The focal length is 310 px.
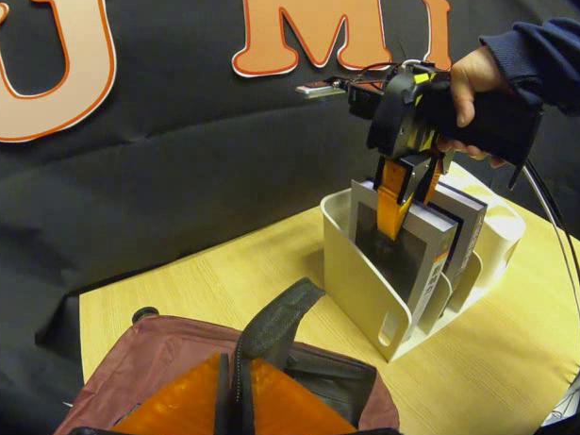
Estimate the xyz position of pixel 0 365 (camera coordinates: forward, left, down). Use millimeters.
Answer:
(276, 487, 294)

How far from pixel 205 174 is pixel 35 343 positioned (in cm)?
50.0

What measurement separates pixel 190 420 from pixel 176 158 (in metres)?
0.470

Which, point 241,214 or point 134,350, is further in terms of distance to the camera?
point 241,214

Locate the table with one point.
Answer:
[472,381]

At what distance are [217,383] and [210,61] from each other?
45.9cm

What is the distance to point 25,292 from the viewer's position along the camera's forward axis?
403 millimetres

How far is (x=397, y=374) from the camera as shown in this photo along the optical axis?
37.2 cm

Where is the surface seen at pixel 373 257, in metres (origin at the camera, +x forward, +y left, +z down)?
(0.441, -0.129, 0.065)

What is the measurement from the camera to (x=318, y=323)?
1.601ft

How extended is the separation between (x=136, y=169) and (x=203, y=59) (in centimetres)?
22.9

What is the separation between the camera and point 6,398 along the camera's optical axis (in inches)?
10.00

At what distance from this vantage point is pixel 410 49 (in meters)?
0.578

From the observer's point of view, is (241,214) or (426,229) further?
(241,214)

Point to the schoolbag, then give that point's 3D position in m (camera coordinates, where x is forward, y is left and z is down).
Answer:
(171, 353), at (0.331, 0.147, 0.201)

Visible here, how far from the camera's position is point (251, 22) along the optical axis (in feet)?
1.236

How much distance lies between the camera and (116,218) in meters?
0.476

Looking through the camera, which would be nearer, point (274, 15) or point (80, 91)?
point (80, 91)

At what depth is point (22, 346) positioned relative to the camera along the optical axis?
0.333 metres
